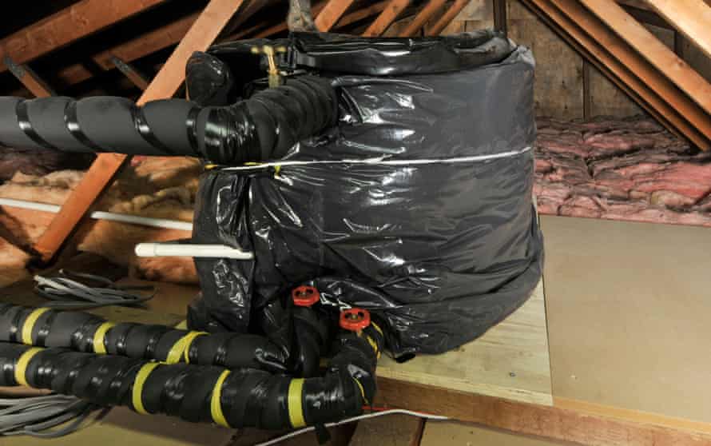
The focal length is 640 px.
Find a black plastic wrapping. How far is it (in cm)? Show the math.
Position in the image: (389, 195)
Edges: (192, 315), (533, 109)
Span in pixels = sqrt((533 - 192)^2 + (315 - 109)^2) = 398 px
Actual span: about 77.1 cm
Distance = focal length * actual span / span in pixels = 640 * 77.1 / 398 = 124.0 cm
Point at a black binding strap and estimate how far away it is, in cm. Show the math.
Position in the image: (76, 127)
Edges: (65, 107), (95, 151)
Span in pixels = sqrt((95 - 65)^2 + (151 - 107)^2) = 53 px
Actual span: about 8.4 cm
Distance = focal length * actual span / span in pixels = 640 * 8.4 / 53 = 101.4 cm
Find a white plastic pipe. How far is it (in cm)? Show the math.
Position in the image: (190, 251)
Edges: (136, 248), (251, 253)
Span in pixels = sqrt((251 - 136)^2 + (253 - 248)^2) = 115 px
Actual span: about 22.2 cm
Distance = focal length * actual span / span in pixels = 640 * 22.2 / 115 = 123.5 cm
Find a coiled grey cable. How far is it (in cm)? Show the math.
Position in the image: (86, 293)
Edges: (34, 288), (152, 296)
Span in pixels = sqrt((152 - 34)^2 + (296 - 288)^2) = 118 px
Actual span: about 29.3 cm
Distance = focal length * actual span / span in pixels = 640 * 29.3 / 118 = 158.9 cm
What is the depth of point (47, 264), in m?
1.79
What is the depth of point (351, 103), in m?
1.20
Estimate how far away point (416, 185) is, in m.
1.21
